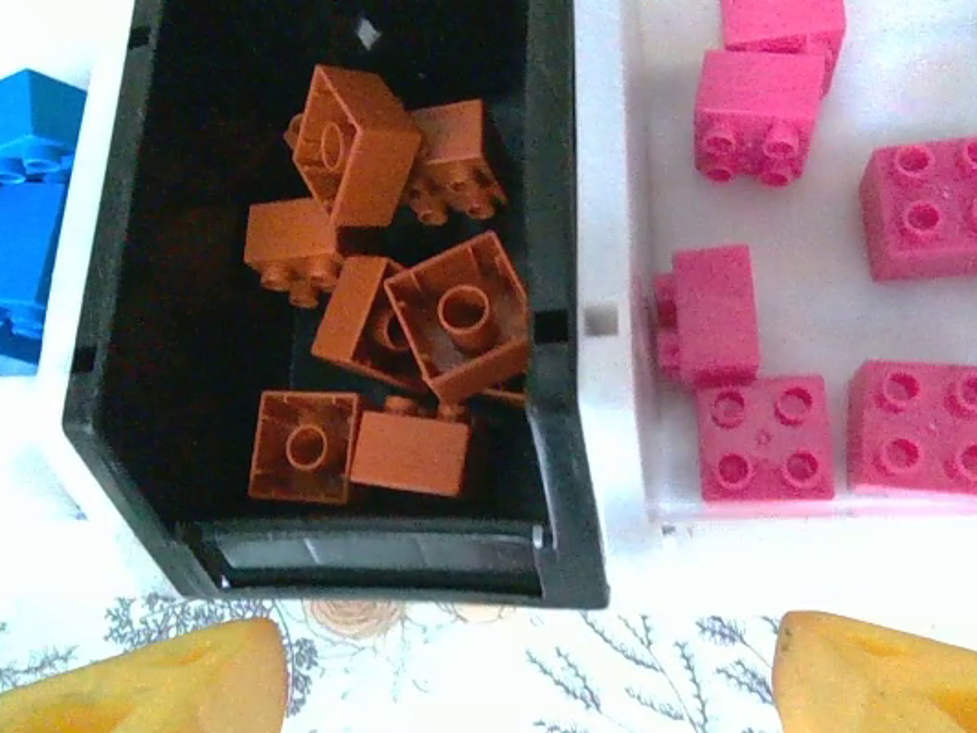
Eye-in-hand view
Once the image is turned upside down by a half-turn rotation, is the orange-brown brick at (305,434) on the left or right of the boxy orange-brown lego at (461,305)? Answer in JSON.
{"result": "right"}
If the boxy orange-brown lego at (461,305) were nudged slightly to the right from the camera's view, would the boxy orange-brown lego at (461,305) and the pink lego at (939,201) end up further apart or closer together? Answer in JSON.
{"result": "closer together"}
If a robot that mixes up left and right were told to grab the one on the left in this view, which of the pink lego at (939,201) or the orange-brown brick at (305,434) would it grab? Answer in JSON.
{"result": "the pink lego"}
